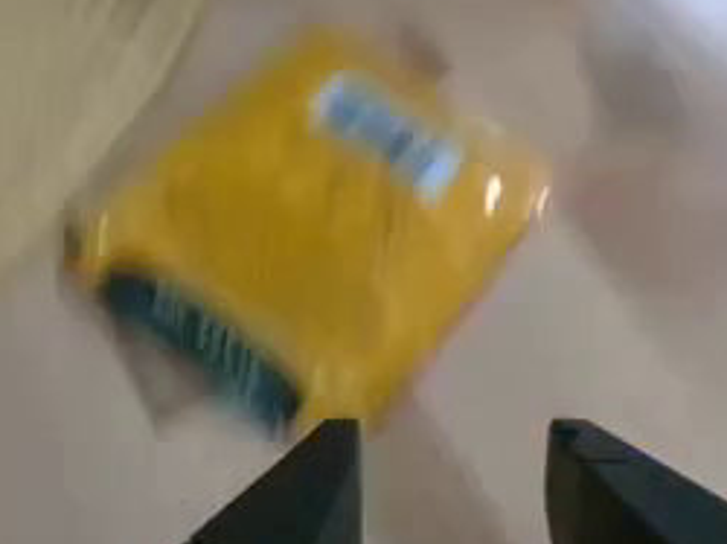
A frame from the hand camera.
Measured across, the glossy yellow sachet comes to 61mm.
